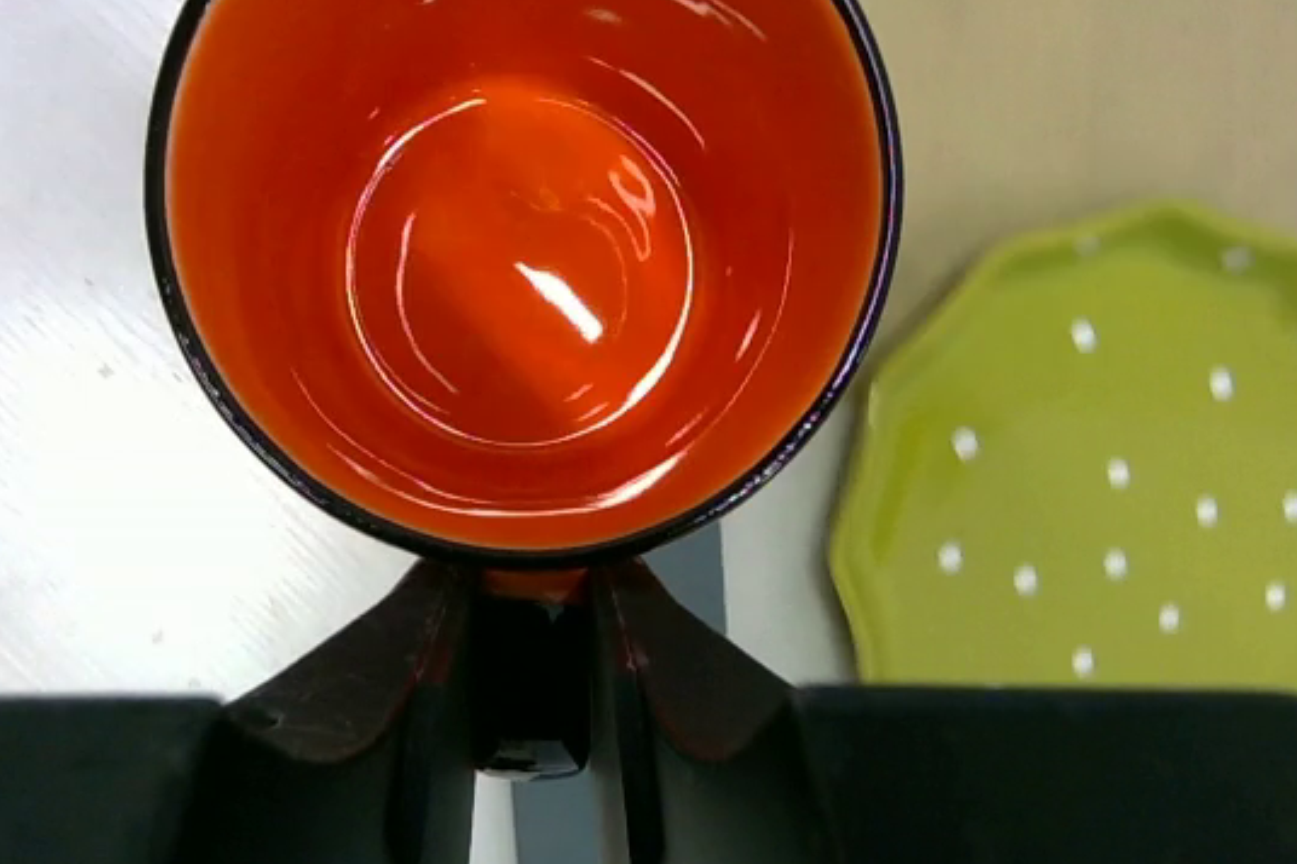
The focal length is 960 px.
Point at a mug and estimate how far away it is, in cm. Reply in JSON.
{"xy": [526, 134], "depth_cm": 17.0}
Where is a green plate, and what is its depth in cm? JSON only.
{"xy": [1080, 497], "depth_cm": 28.8}
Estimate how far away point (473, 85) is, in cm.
16.3
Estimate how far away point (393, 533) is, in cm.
11.0
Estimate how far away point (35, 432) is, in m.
0.26
